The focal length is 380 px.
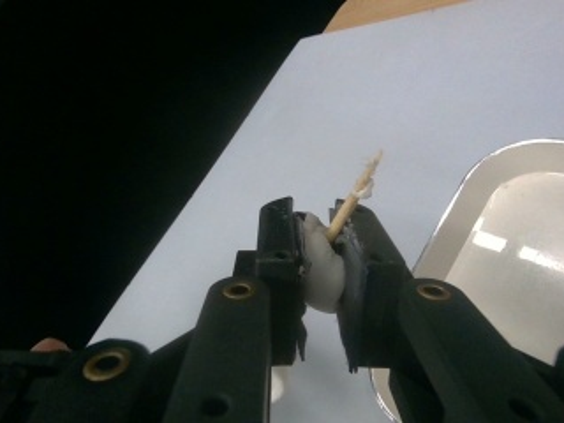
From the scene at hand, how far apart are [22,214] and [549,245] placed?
0.964m

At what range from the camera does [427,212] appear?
0.764ft

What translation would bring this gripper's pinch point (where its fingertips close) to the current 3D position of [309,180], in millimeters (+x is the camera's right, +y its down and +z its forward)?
(16, -33, 215)

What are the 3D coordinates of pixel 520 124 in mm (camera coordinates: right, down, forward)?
(138, -50, 221)

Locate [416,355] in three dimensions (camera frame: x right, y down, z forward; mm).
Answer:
(22, 24, 63)

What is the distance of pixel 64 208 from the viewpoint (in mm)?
857

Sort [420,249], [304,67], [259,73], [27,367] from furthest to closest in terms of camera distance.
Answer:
[259,73]
[304,67]
[420,249]
[27,367]

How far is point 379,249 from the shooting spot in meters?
0.085

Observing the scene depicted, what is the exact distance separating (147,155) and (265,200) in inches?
23.82

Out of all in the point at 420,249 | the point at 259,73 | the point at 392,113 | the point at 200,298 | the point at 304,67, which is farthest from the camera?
the point at 259,73

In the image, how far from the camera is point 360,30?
0.407m

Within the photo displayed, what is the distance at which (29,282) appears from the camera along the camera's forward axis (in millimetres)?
873

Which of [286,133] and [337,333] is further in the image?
[286,133]

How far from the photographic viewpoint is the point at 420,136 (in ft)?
0.882

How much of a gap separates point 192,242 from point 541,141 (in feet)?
1.046

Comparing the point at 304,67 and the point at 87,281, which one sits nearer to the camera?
the point at 304,67

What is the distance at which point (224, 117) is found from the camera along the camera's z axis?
2.967ft

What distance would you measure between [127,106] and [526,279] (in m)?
0.846

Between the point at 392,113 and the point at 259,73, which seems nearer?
the point at 392,113

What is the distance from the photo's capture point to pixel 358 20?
1.505 ft

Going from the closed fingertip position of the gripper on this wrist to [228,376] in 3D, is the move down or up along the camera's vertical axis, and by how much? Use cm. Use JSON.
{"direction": "down", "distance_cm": 1.6}

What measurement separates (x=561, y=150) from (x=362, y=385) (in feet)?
0.498

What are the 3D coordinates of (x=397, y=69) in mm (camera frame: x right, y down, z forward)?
(98, -121, 327)

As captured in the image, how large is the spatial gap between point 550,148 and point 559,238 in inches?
1.72

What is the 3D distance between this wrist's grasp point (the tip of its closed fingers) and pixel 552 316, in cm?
12.3

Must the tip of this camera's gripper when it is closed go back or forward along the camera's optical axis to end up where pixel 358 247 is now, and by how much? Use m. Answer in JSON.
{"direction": "back", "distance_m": 0.025}

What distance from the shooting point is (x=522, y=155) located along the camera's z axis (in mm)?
195
